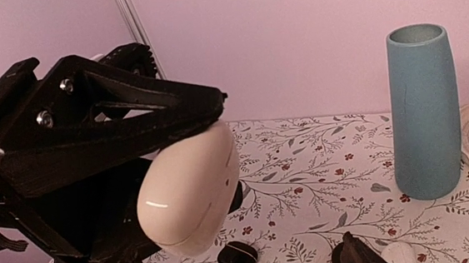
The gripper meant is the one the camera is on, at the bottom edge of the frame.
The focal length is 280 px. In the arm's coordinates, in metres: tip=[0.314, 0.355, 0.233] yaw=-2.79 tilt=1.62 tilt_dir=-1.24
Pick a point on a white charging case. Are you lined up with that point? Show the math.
White charging case: at (191, 181)
Spot straight below the gripper: (241, 257)
Error right in the image ~ -0.001 m
Error up in the image ~ 0.003 m
Image right, in the arm's axes = (cos(yaw), sin(yaw)) = (cos(-2.79), sin(-2.79)) = (-0.939, -0.344)
Image up, in the arm's axes = (-sin(yaw), cos(yaw)) = (0.344, -0.939)
Move = error right * image right + error up * image up = -0.001 * (-0.939, -0.344) + 0.003 * (0.344, -0.939) = (0.002, -0.002) m
Goal = tip + move = (0.314, 0.355) + (0.002, -0.002) = (0.316, 0.353) m
Length of the move = sqrt(0.002**2 + (-0.002)**2) = 0.003 m
Lined up (within 0.02 m)? 0.003 < 0.02, so yes
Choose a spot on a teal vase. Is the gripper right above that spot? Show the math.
Teal vase: at (424, 96)
Spot straight below the gripper: (241, 257)
Error right in the image ~ 0.179 m
Error up in the image ~ 0.169 m
Image right, in the arm's axes = (cos(yaw), sin(yaw)) = (cos(-2.79), sin(-2.79)) = (-0.939, -0.344)
Image up, in the arm's axes = (-sin(yaw), cos(yaw)) = (0.344, -0.939)
Move = error right * image right + error up * image up = 0.179 * (-0.939, -0.344) + 0.169 * (0.344, -0.939) = (-0.110, -0.220) m
Goal = tip + move = (0.314, 0.355) + (-0.110, -0.220) = (0.204, 0.135) m
Length of the move = sqrt((-0.110)**2 + (-0.220)**2) = 0.246 m
Lined up (within 0.02 m)? 0.246 >= 0.02, so no
